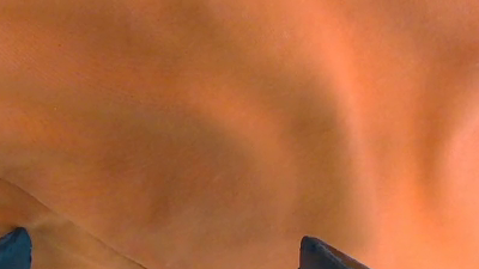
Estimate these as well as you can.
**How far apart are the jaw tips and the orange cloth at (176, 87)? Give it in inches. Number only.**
1.9

